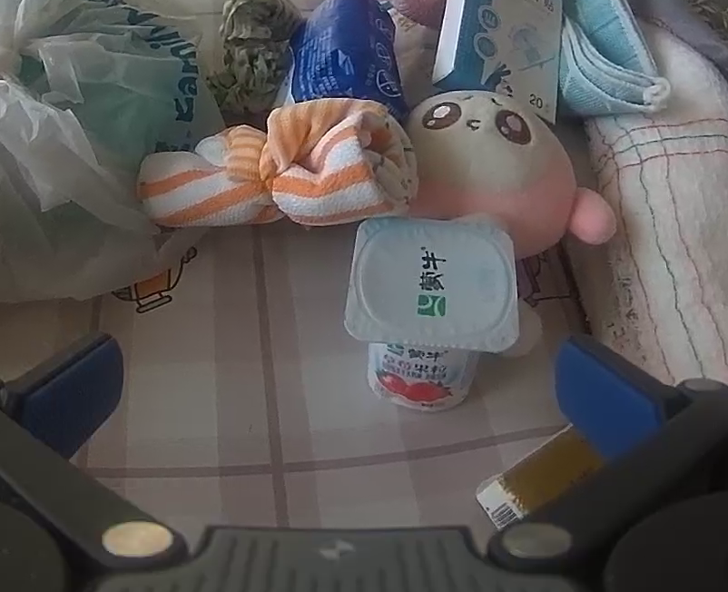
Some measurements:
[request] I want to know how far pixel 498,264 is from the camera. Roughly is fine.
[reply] 28 cm
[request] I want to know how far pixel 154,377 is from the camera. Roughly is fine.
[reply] 30 cm
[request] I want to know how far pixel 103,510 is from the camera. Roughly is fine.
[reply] 6 cm
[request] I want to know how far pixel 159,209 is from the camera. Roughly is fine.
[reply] 30 cm
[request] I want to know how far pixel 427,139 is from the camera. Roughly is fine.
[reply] 31 cm
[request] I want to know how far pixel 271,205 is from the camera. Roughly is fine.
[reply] 28 cm
